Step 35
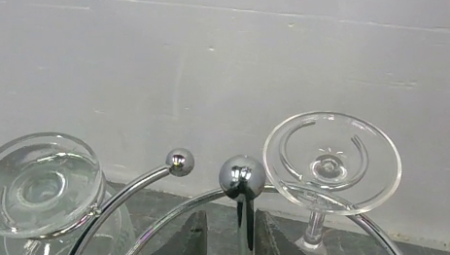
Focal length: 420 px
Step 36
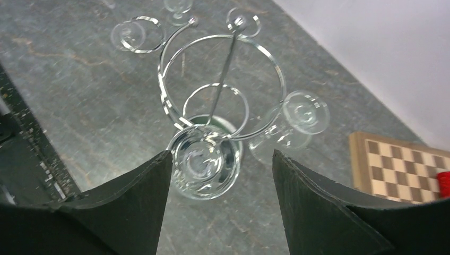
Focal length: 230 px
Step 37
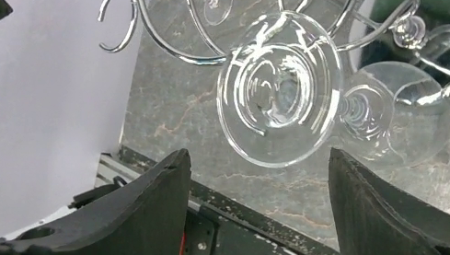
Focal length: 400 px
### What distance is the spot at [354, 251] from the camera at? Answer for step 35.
44.2 cm

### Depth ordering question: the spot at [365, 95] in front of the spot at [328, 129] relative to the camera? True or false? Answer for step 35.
False

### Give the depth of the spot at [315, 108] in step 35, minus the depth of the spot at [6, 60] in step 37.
-33.2 cm

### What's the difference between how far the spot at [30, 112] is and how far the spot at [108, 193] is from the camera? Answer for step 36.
35.6 cm

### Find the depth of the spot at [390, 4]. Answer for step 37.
38.1 cm

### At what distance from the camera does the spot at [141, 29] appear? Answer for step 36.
56.6 cm

